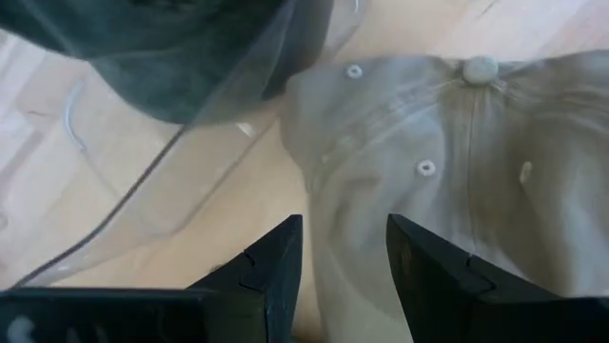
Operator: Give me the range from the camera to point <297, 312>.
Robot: 203 mm
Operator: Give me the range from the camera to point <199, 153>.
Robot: 222 mm
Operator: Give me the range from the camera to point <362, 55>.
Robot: 196 mm
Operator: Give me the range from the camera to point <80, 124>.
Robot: 247 mm
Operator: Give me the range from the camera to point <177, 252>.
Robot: 225 mm
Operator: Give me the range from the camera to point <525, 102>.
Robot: 148 mm
